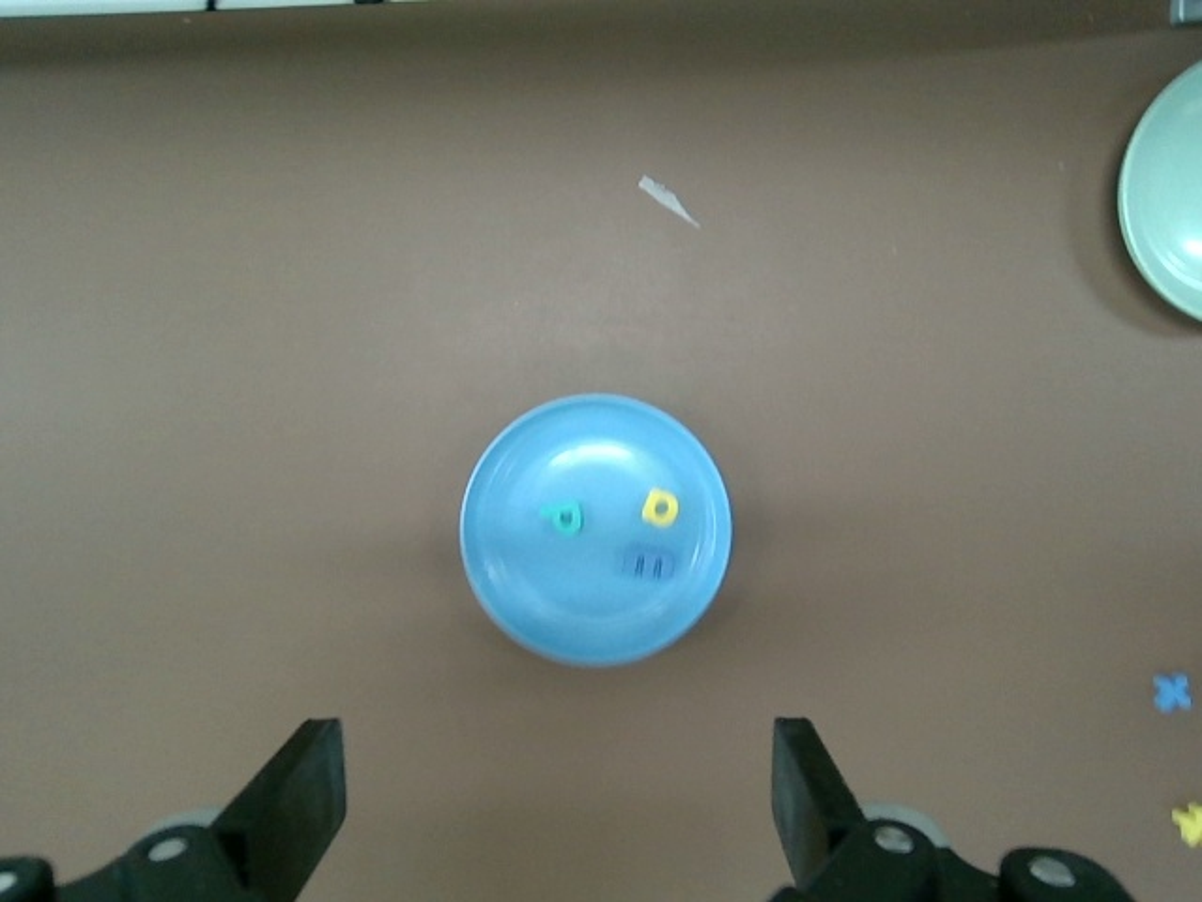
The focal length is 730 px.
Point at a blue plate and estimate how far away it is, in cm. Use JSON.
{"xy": [594, 517], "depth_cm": 54.8}
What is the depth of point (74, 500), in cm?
55.3
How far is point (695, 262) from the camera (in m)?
0.543
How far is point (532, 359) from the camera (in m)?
0.547
